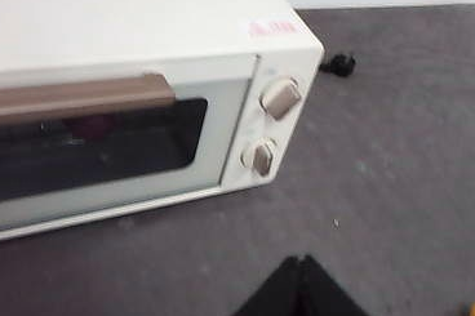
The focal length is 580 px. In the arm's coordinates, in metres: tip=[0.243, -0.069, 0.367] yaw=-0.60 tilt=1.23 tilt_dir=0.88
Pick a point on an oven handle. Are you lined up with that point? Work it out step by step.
Oven handle: at (23, 105)
Spot straight below the gripper: below the picture
Error right in the picture ≈ -0.139 m
Error up in the picture ≈ 0.226 m
Picture right, in the arm's axes = (cos(yaw), sin(yaw)) = (cos(-0.60), sin(-0.60)) = (0.825, -0.565)
Picture up, in the arm's axes = (-sin(yaw), cos(yaw)) = (0.565, 0.825)
Move = error right × picture right + error up × picture up = -0.139 × (0.825, -0.565) + 0.226 × (0.565, 0.825) = (0.013, 0.265) m
Goal = tip + move = (0.243, -0.069) + (0.013, 0.265) = (0.256, 0.196) m
Distance to move = √(0.013² + 0.265²) = 0.265 m
Lined up (within 0.02 m)? 0.265 ≥ 0.02, so no
